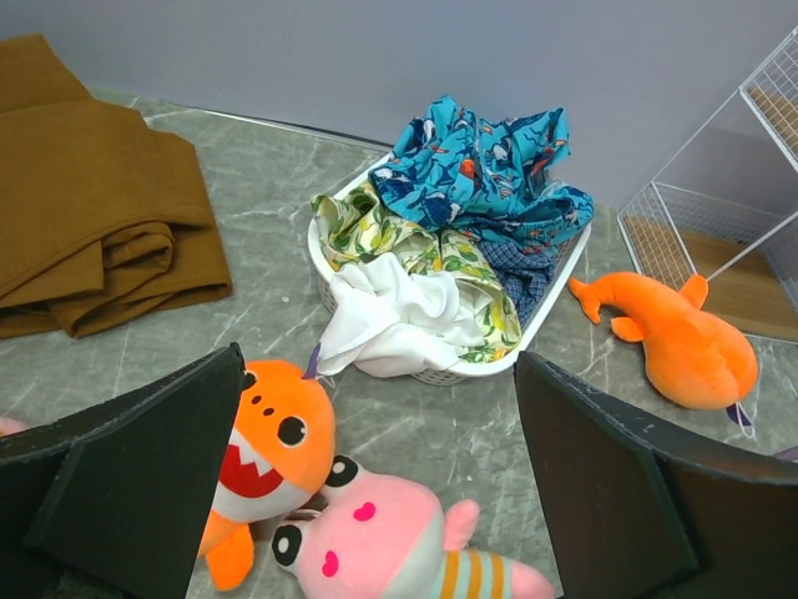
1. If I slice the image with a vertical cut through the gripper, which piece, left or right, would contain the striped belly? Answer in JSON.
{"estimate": "right"}
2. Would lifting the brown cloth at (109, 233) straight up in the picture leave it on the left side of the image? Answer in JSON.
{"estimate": "yes"}
